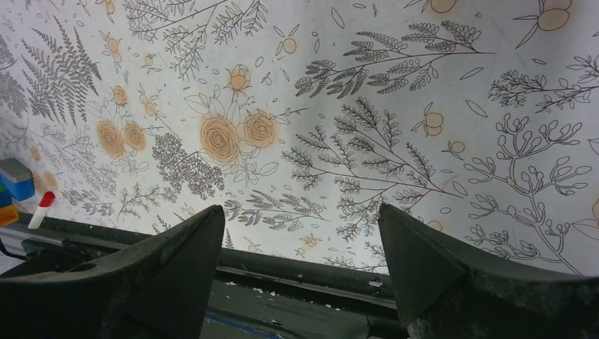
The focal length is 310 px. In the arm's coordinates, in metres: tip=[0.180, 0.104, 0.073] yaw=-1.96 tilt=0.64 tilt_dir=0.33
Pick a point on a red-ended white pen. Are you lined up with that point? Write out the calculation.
Red-ended white pen: at (49, 198)
Going straight down, the gripper lands at: (347, 163)
Error right in the image ≈ -0.422 m
Error up in the image ≈ -0.120 m
Image right, in the arm's axes = (cos(yaw), sin(yaw)) = (cos(-1.96), sin(-1.96)) = (-0.379, -0.925)
Image up, in the arm's axes = (-sin(yaw), cos(yaw)) = (0.925, -0.379)
Move = error right × image right + error up × image up = -0.422 × (-0.379, -0.925) + (-0.120) × (0.925, -0.379) = (0.049, 0.436) m
Goal = tip + move = (0.180, 0.104) + (0.049, 0.436) = (0.229, 0.540) m
Distance to move = √(0.049² + 0.436²) = 0.439 m
Lined up (within 0.02 m)? 0.439 ≥ 0.02, so no
